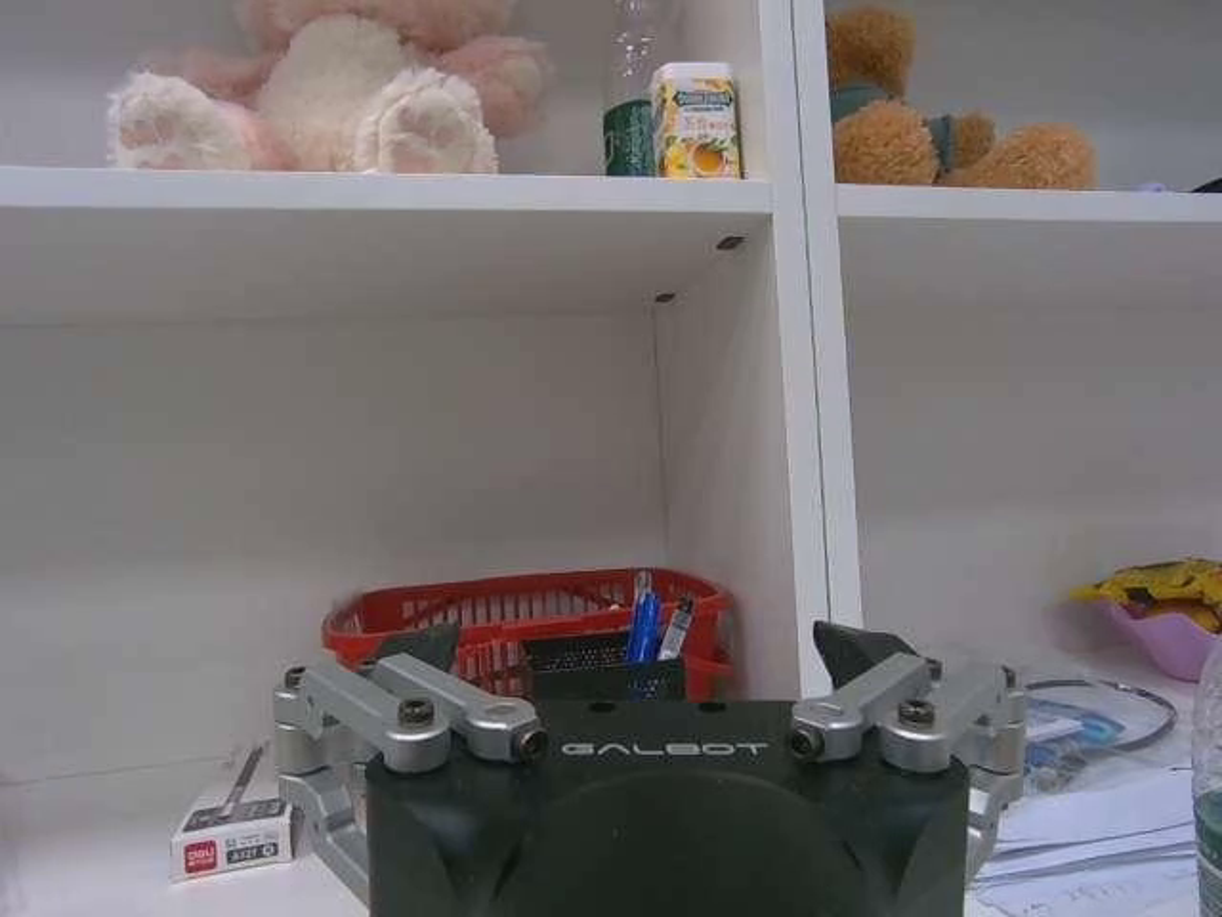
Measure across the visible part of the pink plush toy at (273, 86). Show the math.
Actual size ~ 23.8 cm
Edges: (123, 86), (543, 86)
Size in pixels = 543 - 123 = 420 px
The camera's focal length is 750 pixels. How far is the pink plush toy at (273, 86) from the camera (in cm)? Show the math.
Distance = focal length * actual size / size in pixels = 750 * 23.8 / 420 = 42.5 cm
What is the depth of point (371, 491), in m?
0.576
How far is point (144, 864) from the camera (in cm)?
39.7
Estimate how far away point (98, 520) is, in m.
0.537
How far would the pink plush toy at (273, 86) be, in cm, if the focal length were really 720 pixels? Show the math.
Distance = focal length * actual size / size in pixels = 720 * 23.8 / 420 = 40.8 cm
